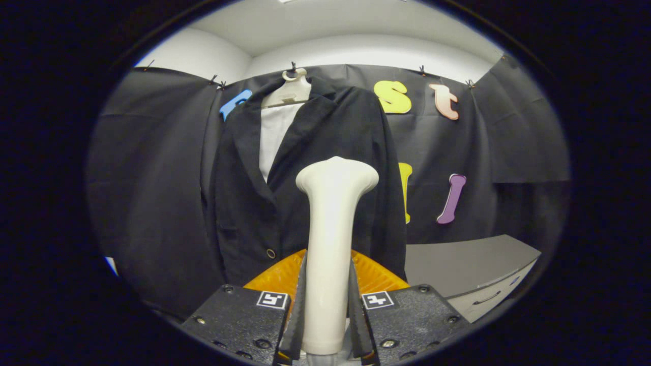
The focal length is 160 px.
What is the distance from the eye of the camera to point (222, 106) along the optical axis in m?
0.769

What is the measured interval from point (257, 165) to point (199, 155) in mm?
776

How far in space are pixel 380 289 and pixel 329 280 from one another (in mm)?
35

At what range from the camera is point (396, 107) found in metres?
0.689

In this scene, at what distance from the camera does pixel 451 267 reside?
25.9 centimetres

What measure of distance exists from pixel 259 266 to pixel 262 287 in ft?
0.789

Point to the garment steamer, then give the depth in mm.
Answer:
(331, 244), 112 mm

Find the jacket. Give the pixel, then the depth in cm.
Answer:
(325, 137), 28.3 cm

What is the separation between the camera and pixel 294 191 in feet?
0.900

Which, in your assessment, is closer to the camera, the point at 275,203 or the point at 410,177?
the point at 275,203

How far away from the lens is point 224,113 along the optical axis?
758 millimetres

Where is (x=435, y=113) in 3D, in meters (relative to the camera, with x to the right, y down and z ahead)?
(0.558, -0.438, 0.650)

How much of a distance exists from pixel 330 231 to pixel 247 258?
259 mm

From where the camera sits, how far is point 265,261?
0.854 feet

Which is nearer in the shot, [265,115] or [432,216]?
[265,115]

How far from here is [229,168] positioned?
0.952 feet

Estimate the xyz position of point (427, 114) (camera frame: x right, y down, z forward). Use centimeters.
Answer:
(50.5, -42.1, 66.3)

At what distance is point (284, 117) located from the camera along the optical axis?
30.3 centimetres

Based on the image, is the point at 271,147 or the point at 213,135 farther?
the point at 213,135
